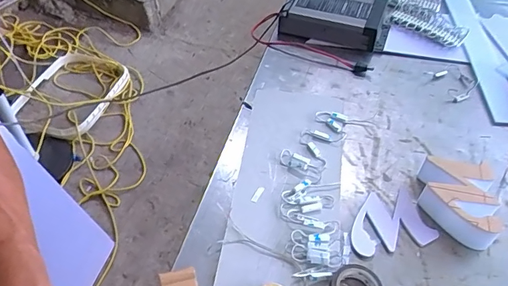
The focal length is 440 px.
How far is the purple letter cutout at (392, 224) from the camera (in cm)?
55.5
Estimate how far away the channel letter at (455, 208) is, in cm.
55.7
